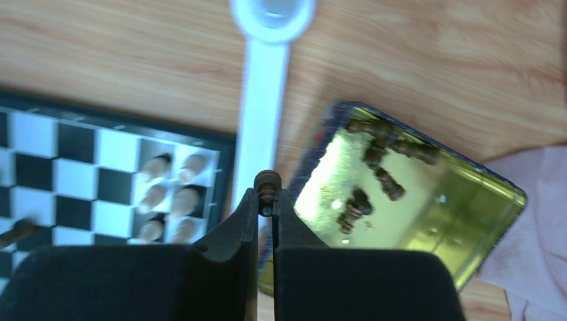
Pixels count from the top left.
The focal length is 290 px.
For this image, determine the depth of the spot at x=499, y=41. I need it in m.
Close to 0.242 meters.
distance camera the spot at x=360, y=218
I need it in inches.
Estimated at 10.2 inches.
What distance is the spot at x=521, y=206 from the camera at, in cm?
It's roughly 22.6 centimeters from the lens.
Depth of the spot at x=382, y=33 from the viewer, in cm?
About 23.5 centimeters.
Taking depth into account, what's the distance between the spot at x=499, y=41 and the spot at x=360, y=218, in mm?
Around 192 millimeters, point to point.
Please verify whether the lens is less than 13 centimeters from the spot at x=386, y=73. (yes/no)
No
